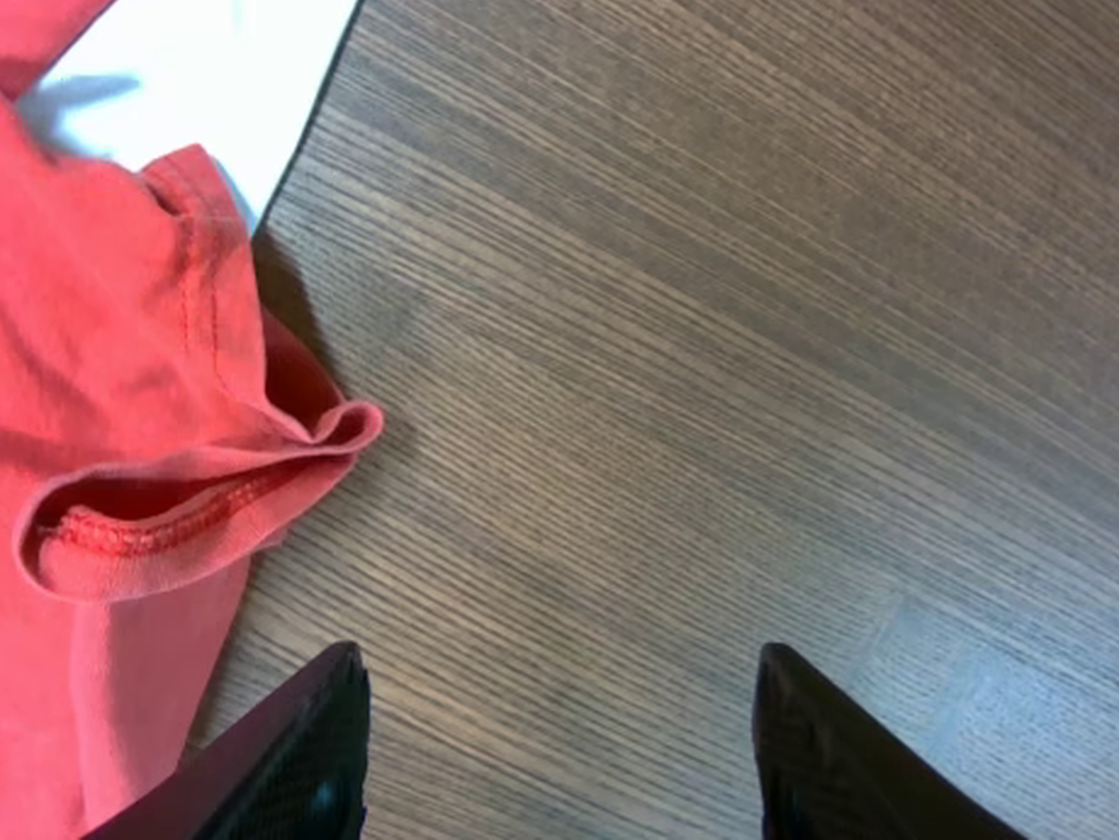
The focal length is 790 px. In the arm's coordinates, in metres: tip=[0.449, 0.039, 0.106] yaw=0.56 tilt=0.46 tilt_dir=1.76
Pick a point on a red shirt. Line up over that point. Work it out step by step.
Red shirt: at (71, 427)
Going straight down, the gripper lands at: (487, 517)
Offset right in the image ≈ -0.096 m
Offset up in the image ≈ 0.025 m
Image right, in the arm's axes = (cos(yaw), sin(yaw)) = (cos(0.56), sin(0.56)) = (0.847, 0.531)
Image up, in the arm's axes = (-sin(yaw), cos(yaw)) = (-0.531, 0.847)
Move = offset right · image right + offset up · image up = -0.096 · (0.847, 0.531) + 0.025 · (-0.531, 0.847) = (-0.095, -0.030) m
New position = tip + move = (0.449, 0.039) + (-0.095, -0.030) = (0.354, 0.009) m
Length of the move = √((-0.095)² + (-0.030)²) = 0.100 m
Lined up before moving (within 0.02 m)? 0.100 ≥ 0.02, so no
